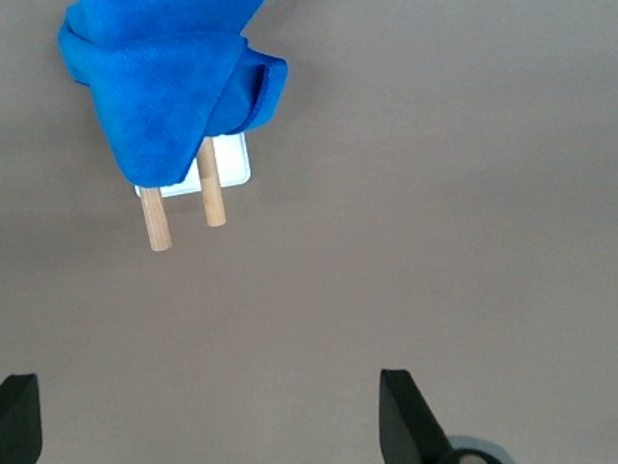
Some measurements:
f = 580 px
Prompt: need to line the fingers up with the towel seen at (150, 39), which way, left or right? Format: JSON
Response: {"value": "left"}

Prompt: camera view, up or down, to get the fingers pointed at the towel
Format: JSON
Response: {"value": "up"}

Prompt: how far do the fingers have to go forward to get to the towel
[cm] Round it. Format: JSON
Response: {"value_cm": 21}

